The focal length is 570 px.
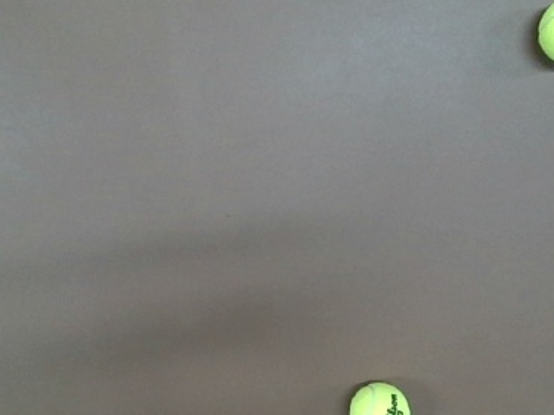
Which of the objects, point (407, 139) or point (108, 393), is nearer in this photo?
point (407, 139)

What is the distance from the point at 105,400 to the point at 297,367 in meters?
0.24

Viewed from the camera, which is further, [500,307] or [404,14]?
[500,307]

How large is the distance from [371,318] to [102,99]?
388mm

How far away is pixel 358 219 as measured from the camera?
0.64 meters

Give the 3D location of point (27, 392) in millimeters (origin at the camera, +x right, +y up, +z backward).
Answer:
(-308, -228, -697)

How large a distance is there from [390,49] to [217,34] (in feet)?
0.60

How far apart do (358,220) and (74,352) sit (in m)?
0.37

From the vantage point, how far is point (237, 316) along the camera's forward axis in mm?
664

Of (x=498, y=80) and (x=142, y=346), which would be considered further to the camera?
(x=142, y=346)

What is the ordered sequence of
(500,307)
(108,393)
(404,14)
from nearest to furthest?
(404,14) < (500,307) < (108,393)

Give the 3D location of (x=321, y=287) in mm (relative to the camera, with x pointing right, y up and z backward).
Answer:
(51, -92, -652)

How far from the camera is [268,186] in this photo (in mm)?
639

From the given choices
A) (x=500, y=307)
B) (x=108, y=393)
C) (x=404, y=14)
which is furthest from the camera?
(x=108, y=393)

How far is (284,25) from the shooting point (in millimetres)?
612

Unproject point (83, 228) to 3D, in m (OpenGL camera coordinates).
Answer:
(-0.222, -0.024, -0.661)

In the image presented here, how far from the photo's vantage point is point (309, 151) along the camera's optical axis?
63.0cm

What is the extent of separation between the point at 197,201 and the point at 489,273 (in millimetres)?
340

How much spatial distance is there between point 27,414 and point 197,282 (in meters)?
0.28

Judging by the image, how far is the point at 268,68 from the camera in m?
0.62

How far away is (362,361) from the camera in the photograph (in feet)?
2.17

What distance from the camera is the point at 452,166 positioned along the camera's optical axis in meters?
0.62

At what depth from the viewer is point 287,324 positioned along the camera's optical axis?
26.04 inches
